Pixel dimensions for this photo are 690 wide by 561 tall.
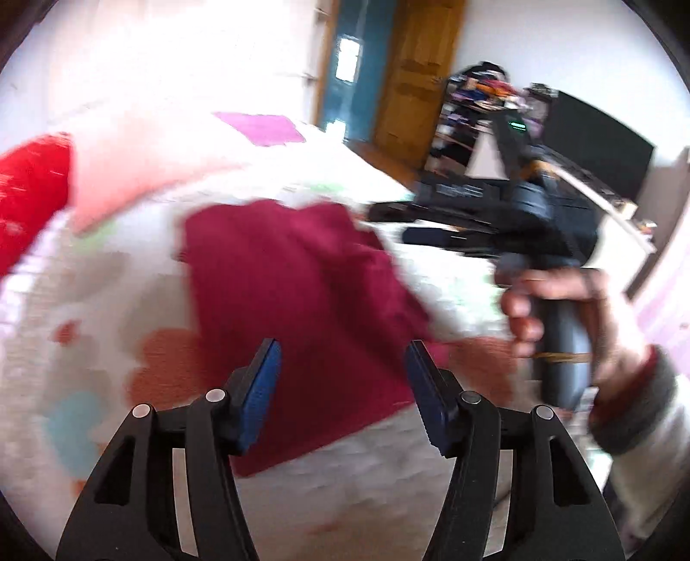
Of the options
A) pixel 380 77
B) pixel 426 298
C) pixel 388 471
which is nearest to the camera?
pixel 388 471

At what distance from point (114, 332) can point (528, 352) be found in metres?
0.347

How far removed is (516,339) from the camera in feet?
0.457

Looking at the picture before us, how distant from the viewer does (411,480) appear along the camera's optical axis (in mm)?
147

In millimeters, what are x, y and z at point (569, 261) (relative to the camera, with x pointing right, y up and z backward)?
(125, 12, -105)

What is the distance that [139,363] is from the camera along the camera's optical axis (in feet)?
0.576

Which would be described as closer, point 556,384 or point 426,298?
point 556,384

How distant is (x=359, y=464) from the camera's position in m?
0.151

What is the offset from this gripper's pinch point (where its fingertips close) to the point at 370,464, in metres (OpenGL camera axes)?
(0.020, -0.090, -0.021)

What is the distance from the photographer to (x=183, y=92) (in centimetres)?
117.4

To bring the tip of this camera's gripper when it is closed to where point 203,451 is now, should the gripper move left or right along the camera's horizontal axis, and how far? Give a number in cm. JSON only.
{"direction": "left", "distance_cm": 3.4}

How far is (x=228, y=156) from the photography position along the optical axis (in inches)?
16.77

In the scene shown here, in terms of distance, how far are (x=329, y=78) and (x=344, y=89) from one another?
239mm

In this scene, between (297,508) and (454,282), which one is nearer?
(297,508)

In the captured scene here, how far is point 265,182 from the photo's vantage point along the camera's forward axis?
448 mm

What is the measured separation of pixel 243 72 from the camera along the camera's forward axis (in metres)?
1.289

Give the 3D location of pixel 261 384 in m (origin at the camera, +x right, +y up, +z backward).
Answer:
(-0.029, -0.037, -0.088)

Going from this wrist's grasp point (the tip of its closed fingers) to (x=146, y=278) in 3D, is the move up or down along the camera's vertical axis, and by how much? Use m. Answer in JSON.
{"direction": "up", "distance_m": 0.040}

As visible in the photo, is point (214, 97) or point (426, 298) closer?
point (426, 298)

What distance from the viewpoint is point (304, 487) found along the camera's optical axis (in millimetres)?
133

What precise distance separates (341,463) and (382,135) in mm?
3132

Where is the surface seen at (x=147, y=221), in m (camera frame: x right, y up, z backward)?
(-0.287, 0.091, -0.311)

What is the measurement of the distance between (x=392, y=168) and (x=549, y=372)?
2519 millimetres

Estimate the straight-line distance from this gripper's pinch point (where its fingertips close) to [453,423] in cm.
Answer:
7.3

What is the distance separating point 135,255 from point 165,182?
16.7cm

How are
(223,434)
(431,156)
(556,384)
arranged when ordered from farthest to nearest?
(431,156), (556,384), (223,434)

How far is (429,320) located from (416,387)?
0.180 metres
